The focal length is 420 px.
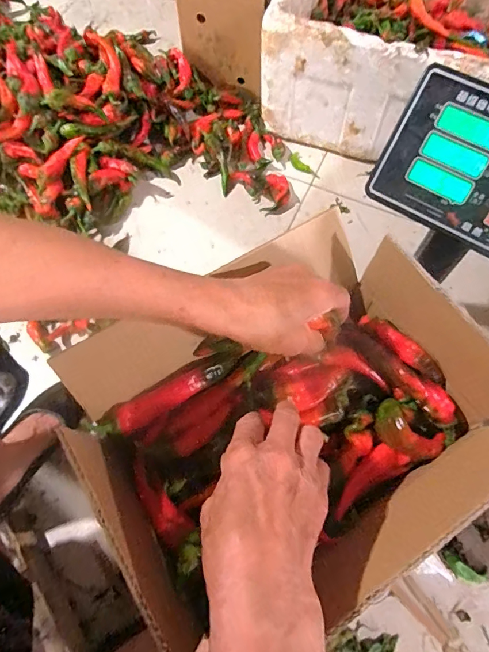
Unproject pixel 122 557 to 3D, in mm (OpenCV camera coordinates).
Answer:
(-73, 141, 266)

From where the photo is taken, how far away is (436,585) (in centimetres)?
56.5

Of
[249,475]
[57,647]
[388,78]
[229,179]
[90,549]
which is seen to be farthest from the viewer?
[229,179]

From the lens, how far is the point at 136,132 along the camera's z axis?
84.6cm

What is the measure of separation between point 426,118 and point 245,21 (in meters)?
0.546

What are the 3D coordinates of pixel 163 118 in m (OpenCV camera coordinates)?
(-0.160, -0.422, 0.847)

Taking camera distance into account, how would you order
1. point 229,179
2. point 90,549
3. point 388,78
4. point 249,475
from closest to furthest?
1. point 249,475
2. point 90,549
3. point 388,78
4. point 229,179

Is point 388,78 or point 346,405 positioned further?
point 388,78

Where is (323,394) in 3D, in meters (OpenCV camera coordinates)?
(0.075, 0.063, 0.390)

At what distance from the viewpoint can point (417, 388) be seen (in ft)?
1.231

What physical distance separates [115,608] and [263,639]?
18.27 inches

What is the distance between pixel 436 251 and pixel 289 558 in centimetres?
45.9

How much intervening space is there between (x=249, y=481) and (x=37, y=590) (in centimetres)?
50.5

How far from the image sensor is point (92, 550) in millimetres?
616

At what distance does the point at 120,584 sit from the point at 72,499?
0.139m

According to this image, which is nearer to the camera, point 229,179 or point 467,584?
point 467,584

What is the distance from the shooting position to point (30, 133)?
769 mm

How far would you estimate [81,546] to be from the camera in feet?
2.029

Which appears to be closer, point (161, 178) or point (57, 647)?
point (57, 647)

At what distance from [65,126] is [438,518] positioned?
2.740 feet

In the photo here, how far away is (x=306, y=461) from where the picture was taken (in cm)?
28.3

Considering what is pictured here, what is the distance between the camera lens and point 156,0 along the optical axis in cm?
112.0

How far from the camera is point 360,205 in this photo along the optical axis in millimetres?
802
